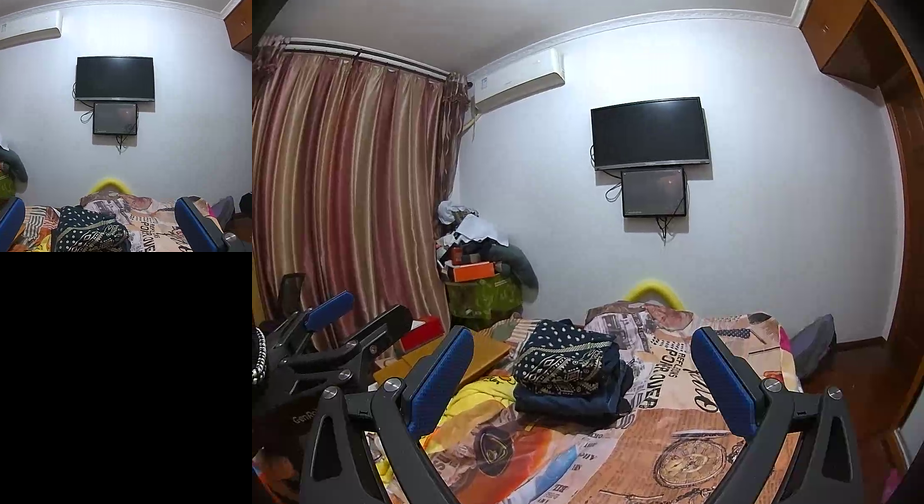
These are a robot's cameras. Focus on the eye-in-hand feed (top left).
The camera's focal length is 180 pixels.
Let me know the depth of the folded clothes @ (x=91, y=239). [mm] 404 mm.
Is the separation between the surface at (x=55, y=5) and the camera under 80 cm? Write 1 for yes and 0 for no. 0
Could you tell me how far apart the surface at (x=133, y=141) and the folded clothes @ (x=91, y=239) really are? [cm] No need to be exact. 128 cm.
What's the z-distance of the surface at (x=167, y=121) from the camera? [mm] 1691 mm.
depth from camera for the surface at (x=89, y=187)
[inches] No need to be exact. 64 in.
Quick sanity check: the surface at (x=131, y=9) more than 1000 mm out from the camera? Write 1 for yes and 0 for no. 1
